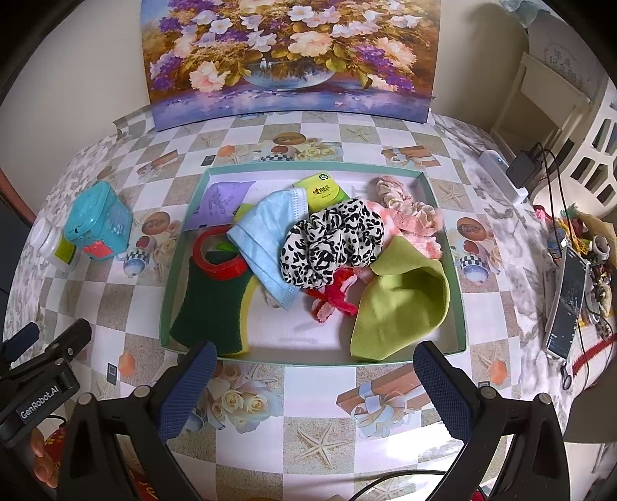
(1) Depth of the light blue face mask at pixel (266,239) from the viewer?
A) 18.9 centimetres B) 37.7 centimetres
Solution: A
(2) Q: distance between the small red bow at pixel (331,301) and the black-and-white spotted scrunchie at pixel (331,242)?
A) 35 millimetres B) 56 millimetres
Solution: B
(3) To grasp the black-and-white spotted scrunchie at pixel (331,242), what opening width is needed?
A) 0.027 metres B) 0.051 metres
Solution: B
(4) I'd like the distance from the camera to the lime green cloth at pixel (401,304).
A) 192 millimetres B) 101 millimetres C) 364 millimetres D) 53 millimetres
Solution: A
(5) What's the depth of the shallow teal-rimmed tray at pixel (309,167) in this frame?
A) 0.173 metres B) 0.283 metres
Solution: B
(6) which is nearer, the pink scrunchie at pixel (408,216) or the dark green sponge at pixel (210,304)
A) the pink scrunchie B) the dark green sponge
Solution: B
